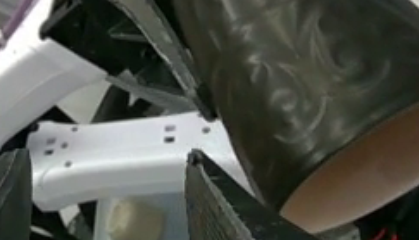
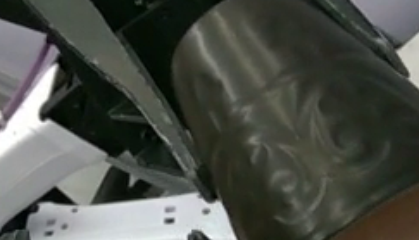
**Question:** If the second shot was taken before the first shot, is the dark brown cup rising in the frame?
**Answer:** Yes.

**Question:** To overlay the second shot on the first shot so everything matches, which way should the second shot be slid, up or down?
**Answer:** Up.

